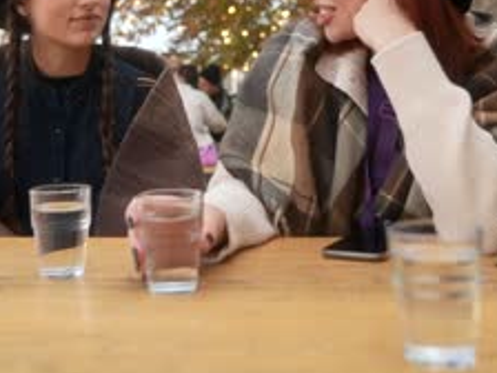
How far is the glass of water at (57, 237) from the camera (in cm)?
127.8
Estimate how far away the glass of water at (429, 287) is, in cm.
87.2
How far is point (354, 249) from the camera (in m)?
1.350
